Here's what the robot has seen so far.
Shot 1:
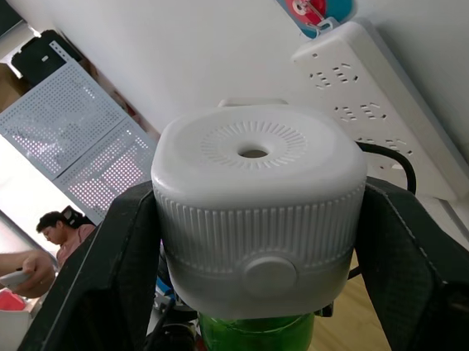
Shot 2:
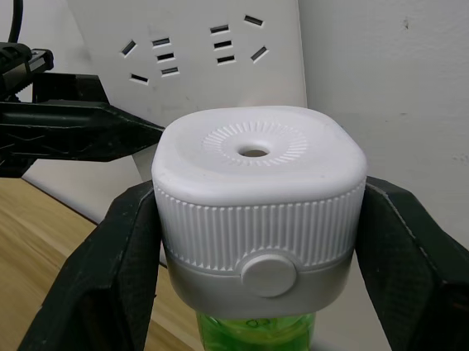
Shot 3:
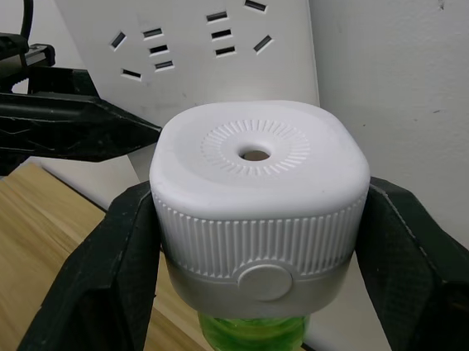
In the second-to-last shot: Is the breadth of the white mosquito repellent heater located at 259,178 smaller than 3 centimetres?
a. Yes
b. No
b
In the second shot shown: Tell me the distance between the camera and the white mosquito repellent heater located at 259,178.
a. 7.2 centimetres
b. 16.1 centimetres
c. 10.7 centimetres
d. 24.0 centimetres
a
